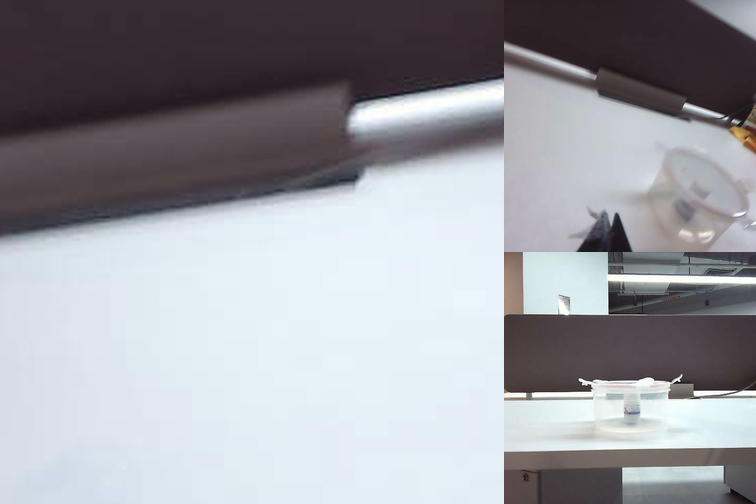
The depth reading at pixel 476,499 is 38.8 centimeters.
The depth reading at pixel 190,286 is 62.1 centimeters.
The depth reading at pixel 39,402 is 53.4 centimeters.
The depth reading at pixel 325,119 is 76.3 centimeters.
